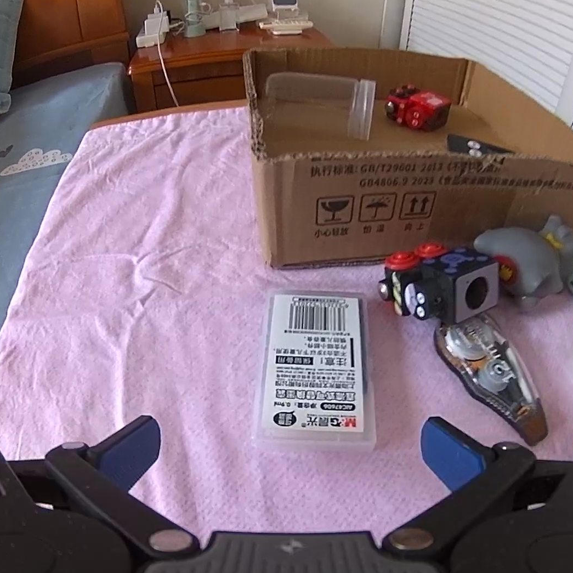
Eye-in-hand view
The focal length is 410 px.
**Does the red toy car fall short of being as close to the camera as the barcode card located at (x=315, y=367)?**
Yes

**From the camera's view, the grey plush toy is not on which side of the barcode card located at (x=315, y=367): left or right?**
Left

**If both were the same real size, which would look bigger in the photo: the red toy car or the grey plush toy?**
The grey plush toy

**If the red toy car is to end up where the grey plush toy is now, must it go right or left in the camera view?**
Right

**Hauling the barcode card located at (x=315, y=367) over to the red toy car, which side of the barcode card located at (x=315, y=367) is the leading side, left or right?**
Right

